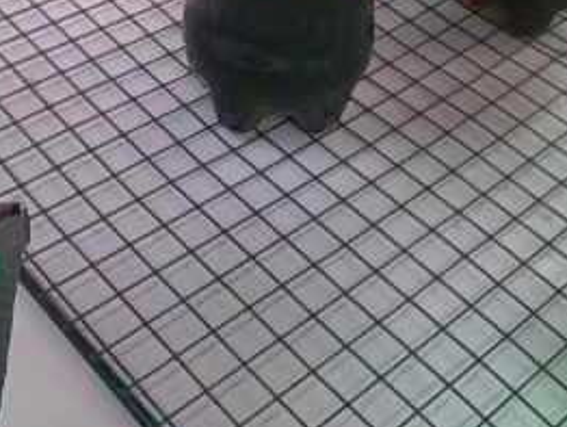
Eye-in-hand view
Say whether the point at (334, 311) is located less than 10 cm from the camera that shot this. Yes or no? No
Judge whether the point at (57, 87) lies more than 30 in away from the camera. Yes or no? No
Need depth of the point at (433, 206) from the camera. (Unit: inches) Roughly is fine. 11 in
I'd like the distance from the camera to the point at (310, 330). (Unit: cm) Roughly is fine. 24 cm
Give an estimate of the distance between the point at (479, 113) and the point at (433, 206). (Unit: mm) 51 mm
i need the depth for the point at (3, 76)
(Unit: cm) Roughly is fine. 30 cm
